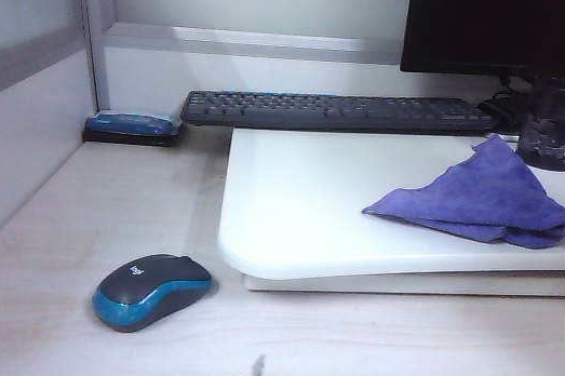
Query: Which is closer to where the photo was taken from, the purple cloth or the blue mouse? Answer in a sentence.
Result: Checking the purple cloth against the blue mouse, the one with less depth is the blue mouse.
Query: How wide does the hand have to open to take the blue mouse? Round it. Tell me briefly.
Result: Measured across, the blue mouse comes to 5 centimeters.
Query: Depth of the keyboard from the viewer? Round it. Tell me briefly.
Result: The camera is separated from the keyboard by 69 centimeters.
